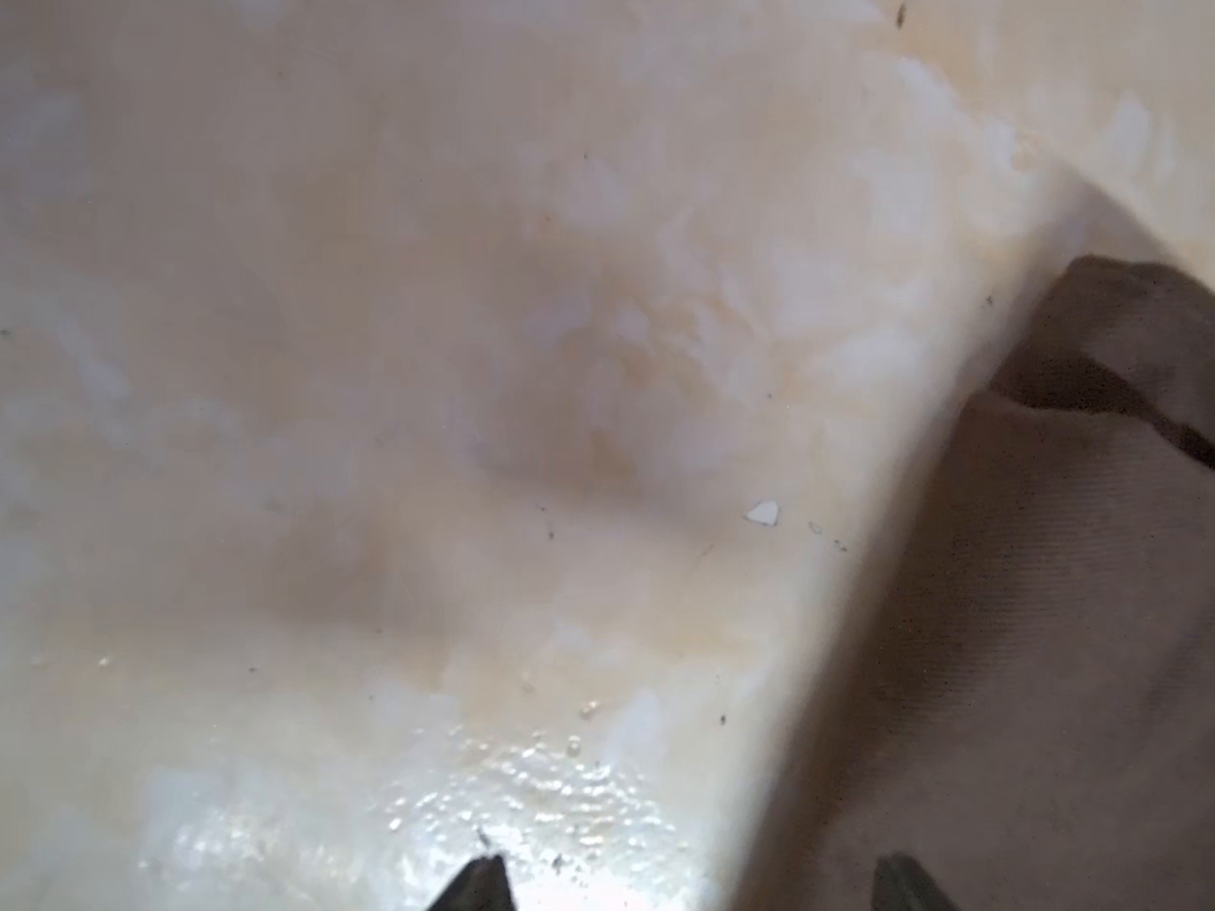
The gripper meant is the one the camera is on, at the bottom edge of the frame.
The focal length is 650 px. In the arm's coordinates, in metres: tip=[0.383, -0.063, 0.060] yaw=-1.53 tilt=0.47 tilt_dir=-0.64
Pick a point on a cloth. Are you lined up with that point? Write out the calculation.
Cloth: at (1205, 712)
Spot straight below the gripper: (619, 754)
Offset right in the picture ≈ 0.125 m
Offset up in the picture ≈ 0.006 m
Picture right, in the arm's axes = (cos(yaw), sin(yaw)) = (cos(-1.53), sin(-1.53)) = (0.041, -0.999)
Picture up, in the arm's axes = (-sin(yaw), cos(yaw)) = (0.999, 0.041)
Move = offset right × picture right + offset up × picture up = 0.125 × (0.041, -0.999) + 0.006 × (0.999, 0.041) = (0.011, -0.125) m
Goal = tip + move = (0.383, -0.063) + (0.011, -0.125) = (0.394, -0.188) m
Length of the move = √(0.011² + (-0.125)²) = 0.125 m
Lined up (within 0.02 m)? 0.125 ≥ 0.02, so no
